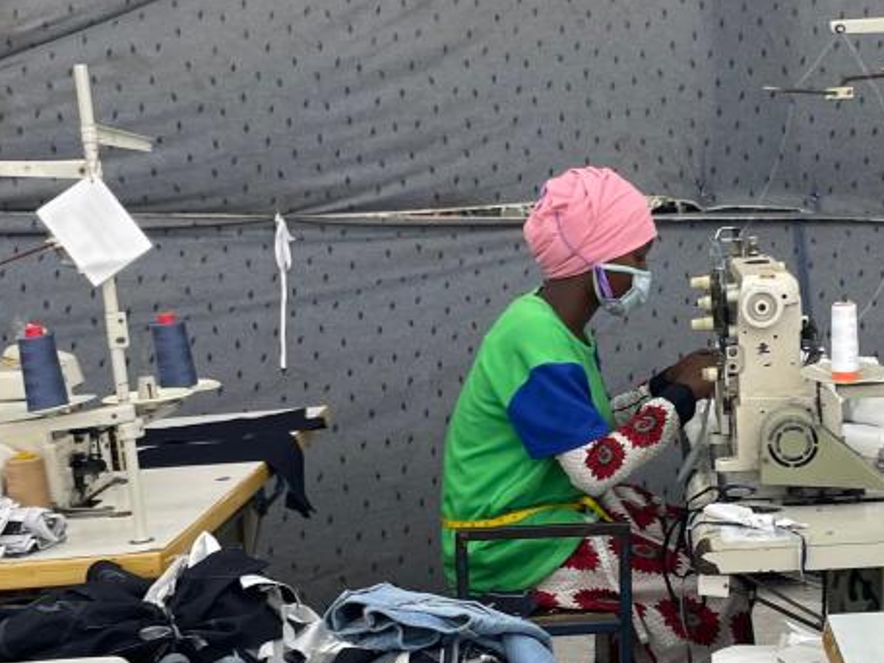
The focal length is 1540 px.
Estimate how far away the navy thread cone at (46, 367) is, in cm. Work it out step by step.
Opposite edges: (32, 322), (49, 410)
Physical size ≈ 19.2 cm
Apparent size = sqrt((49 - 32)^2 + (410 - 322)^2) = 90 px
Depth = focal length * physical size / apparent size = 1540 * 19.2 / 90 = 328.5 cm
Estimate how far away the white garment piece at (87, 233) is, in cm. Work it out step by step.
Opposite edges: (62, 192), (124, 271)
Physical size ≈ 18.5 cm
Apparent size = sqrt((124 - 62)^2 + (271 - 192)^2) = 100 px
Depth = focal length * physical size / apparent size = 1540 * 18.5 / 100 = 284.9 cm
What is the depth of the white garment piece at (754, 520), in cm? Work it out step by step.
Opposite edges: (697, 514), (799, 533)
Physical size ≈ 20.3 cm
Apparent size = sqrt((799 - 697)^2 + (533 - 514)^2) = 104 px
Depth = focal length * physical size / apparent size = 1540 * 20.3 / 104 = 300.6 cm
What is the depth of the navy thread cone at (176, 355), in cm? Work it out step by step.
Opposite edges: (167, 312), (177, 388)
Physical size ≈ 19.8 cm
Apparent size = sqrt((177 - 167)^2 + (388 - 312)^2) = 77 px
Depth = focal length * physical size / apparent size = 1540 * 19.8 / 77 = 396.0 cm
